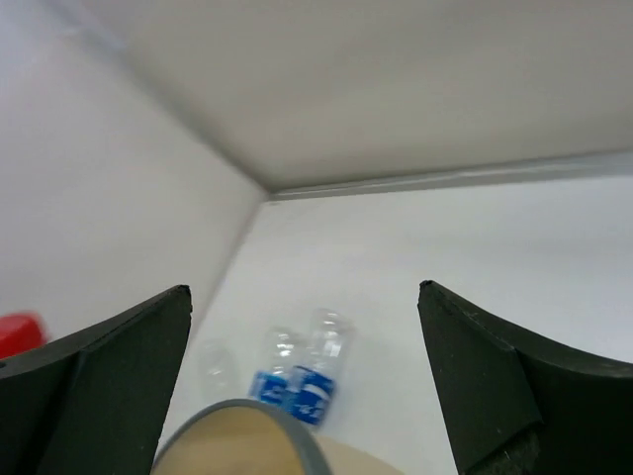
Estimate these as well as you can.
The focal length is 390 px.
### If I'm looking through this camera, how far away is the spot at (582,18) (inches)? Tell me briefly.
About 15.8 inches.

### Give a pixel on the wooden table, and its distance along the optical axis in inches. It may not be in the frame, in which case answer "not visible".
not visible

### Compute the norm of the vector from the spot at (446,85) to the spot at (391,257). I need it in inches. Tell me briefly.
Around 10.8 inches.

